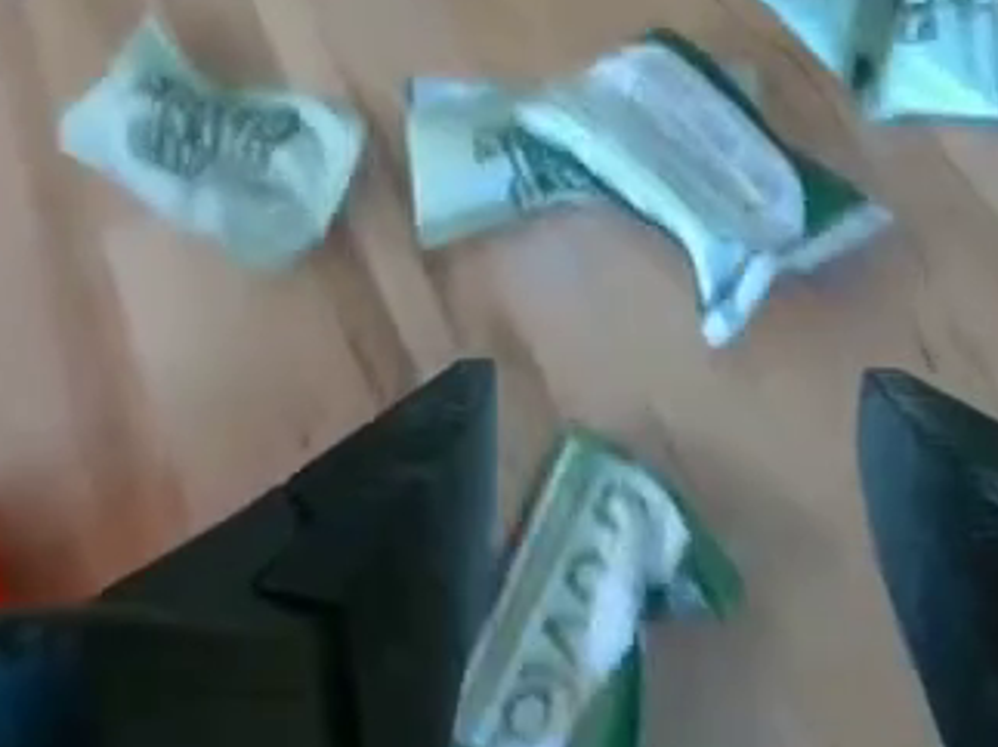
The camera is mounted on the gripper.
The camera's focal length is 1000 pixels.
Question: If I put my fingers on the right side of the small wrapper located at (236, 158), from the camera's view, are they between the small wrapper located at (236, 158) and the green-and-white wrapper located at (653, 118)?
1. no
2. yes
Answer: 2

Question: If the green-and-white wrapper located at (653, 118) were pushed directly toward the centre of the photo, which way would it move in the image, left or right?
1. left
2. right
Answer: 1

